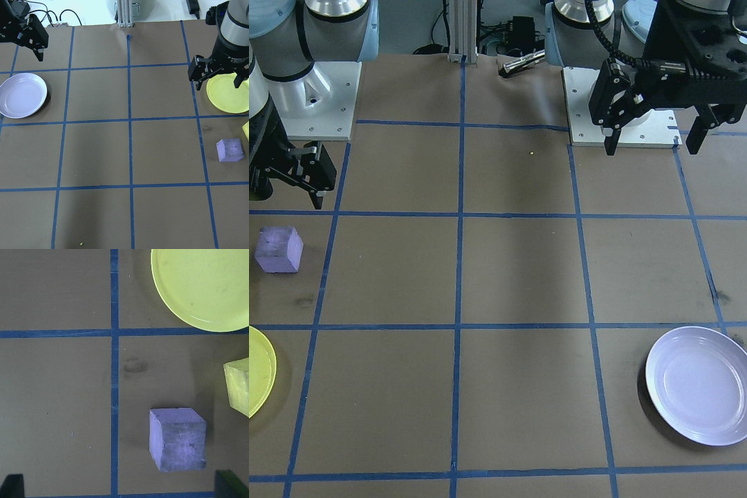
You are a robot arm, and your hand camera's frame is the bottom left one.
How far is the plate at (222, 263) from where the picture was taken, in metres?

0.401 metres

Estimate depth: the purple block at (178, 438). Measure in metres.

0.377 metres

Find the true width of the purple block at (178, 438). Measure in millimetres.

76 millimetres

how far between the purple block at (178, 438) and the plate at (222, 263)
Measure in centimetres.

23.0 centimetres

